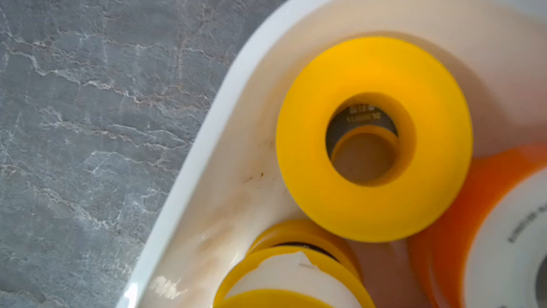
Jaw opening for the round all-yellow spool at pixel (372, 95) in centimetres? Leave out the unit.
5.7
